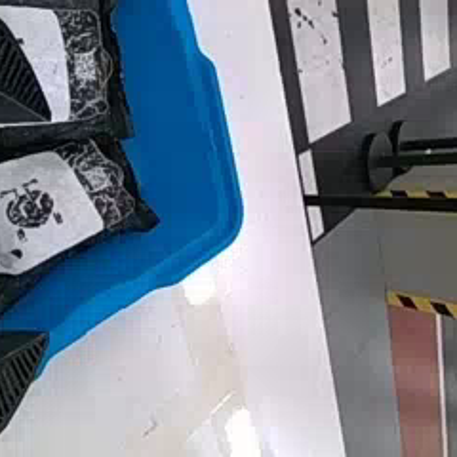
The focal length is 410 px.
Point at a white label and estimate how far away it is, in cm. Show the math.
Position in the image: (27, 212)
Edge pixels: (1, 164), (50, 256)
Size in pixels = sqrt((50 - 1)^2 + (256 - 164)^2) = 104 px
Physical size ≈ 5.4 cm
Distance from the camera = focal length * physical size / size in pixels = 410 * 5.4 / 104 = 21.3 cm
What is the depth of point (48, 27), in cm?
20.2
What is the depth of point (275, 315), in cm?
45.0
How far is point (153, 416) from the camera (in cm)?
34.4
